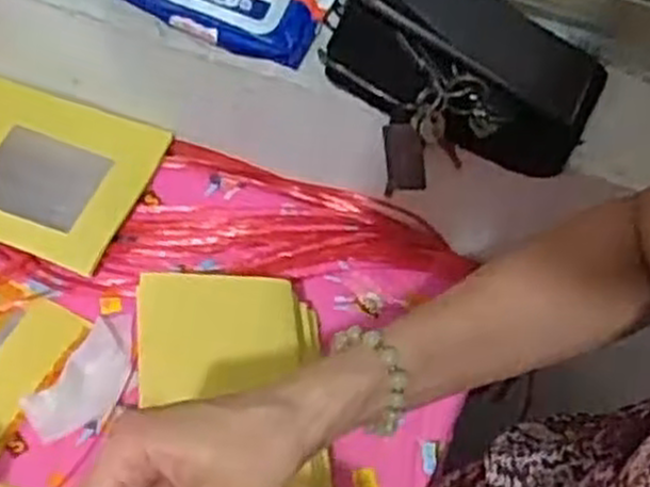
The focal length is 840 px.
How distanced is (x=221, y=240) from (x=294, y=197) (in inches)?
3.17

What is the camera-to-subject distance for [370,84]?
634 millimetres

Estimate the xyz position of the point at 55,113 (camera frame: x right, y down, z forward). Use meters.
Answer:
(-0.253, -0.121, 0.778)

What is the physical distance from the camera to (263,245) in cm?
72.4

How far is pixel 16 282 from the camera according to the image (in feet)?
2.286

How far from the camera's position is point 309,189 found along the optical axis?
0.756 metres

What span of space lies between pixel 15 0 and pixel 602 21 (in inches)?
18.22

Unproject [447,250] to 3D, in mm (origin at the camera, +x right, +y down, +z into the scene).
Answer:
(101, 8, 735)

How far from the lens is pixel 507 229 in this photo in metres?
0.732

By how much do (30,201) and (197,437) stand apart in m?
0.451

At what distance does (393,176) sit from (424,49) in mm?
91

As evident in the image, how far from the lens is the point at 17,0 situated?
0.706m

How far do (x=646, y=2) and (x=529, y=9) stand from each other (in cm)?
7.7

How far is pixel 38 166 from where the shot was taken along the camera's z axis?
0.748 m

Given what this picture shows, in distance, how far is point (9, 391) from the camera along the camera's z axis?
647 mm

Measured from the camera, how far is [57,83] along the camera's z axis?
790mm

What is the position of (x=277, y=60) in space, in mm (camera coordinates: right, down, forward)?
(-39, -139, 663)
